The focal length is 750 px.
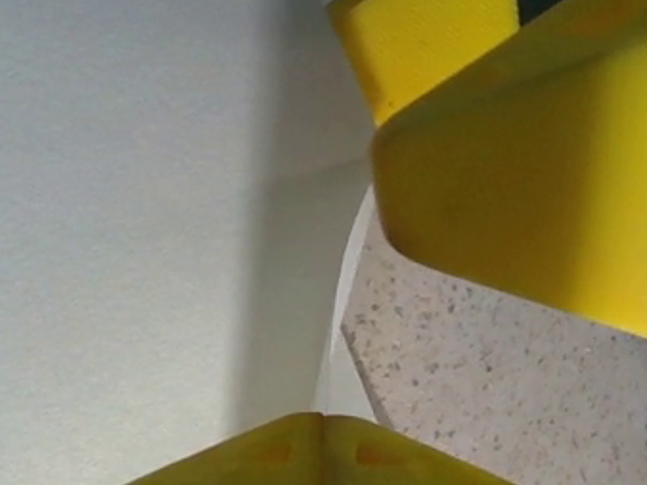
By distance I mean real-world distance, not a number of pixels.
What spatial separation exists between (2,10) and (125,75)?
0.074 feet

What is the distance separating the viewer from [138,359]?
0.14 m

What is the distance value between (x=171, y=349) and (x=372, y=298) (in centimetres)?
7.2

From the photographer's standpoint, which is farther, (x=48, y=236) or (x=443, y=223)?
(x=48, y=236)

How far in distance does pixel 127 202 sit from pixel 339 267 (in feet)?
0.16

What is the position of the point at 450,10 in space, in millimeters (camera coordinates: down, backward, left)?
(-48, -150, -26)

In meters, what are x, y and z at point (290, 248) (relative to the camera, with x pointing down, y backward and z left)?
(0.001, -0.152, 0.007)

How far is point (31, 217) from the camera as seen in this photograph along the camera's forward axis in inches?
4.85

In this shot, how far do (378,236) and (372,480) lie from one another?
12.6 cm

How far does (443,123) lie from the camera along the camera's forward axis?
0.07m

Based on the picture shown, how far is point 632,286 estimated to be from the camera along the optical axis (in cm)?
7.0

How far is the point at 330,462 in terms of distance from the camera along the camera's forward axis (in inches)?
3.11

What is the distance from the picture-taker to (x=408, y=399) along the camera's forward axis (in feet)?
0.68

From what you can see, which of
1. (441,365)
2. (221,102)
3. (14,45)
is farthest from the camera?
(441,365)

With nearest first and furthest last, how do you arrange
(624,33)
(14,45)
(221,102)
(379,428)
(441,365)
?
(624,33)
(379,428)
(14,45)
(221,102)
(441,365)

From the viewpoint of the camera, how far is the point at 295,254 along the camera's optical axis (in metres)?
0.15

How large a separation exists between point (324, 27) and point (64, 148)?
0.189 feet

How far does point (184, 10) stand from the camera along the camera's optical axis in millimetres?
135

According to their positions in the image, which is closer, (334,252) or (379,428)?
(379,428)

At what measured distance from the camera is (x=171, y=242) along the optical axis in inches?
5.41

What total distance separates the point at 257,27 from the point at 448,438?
0.442ft

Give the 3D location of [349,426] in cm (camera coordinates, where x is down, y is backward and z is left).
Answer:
(2.1, -8.7, -0.3)

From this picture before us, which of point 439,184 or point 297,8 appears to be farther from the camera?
point 297,8
